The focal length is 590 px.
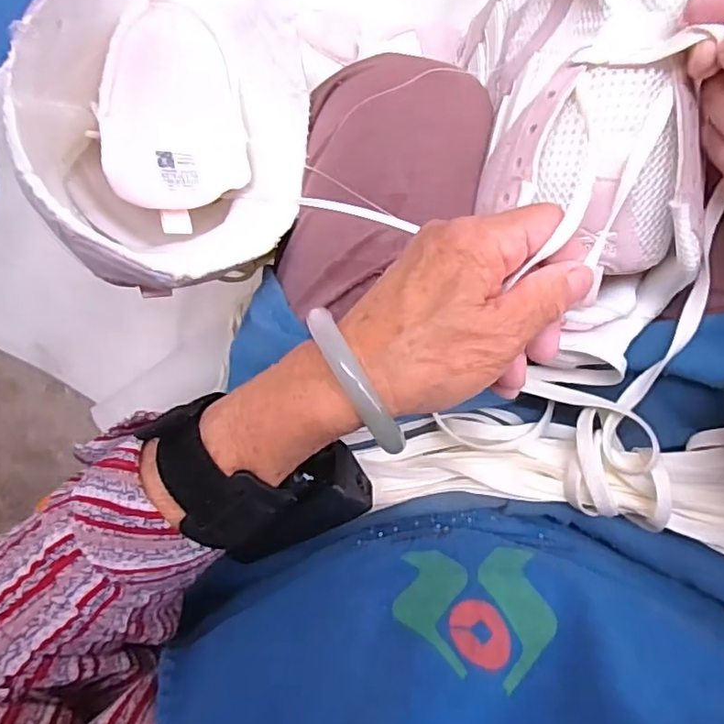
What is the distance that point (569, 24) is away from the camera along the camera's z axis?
260mm

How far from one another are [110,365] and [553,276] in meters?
0.679

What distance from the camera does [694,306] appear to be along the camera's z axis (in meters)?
0.278

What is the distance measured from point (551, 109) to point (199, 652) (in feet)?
0.903

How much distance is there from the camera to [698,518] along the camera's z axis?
29.8 centimetres

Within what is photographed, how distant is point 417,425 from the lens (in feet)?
1.039

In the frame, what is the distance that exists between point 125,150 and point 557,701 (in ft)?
1.003

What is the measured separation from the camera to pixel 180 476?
0.752 feet

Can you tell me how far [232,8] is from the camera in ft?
0.989

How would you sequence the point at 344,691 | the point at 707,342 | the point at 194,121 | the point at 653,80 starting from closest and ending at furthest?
the point at 344,691 < the point at 653,80 < the point at 707,342 < the point at 194,121

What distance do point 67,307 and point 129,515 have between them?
2.011 ft

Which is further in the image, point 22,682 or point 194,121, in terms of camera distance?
point 194,121

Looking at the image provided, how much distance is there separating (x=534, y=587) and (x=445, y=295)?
13.1 centimetres

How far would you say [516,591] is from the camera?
0.822 ft

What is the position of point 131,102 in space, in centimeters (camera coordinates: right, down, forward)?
(-11.9, -13.5, 29.6)

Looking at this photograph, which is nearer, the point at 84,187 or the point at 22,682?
the point at 22,682

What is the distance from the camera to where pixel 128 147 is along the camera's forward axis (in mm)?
298

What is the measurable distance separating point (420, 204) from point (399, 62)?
3.12 inches

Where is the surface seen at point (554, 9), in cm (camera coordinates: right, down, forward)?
(9.2, -16.9, 26.4)

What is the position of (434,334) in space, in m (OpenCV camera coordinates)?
(0.026, -0.011, 0.211)

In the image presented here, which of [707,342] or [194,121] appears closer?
[707,342]

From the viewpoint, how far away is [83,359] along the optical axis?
78.3cm

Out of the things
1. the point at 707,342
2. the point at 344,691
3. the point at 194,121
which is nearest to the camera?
the point at 344,691
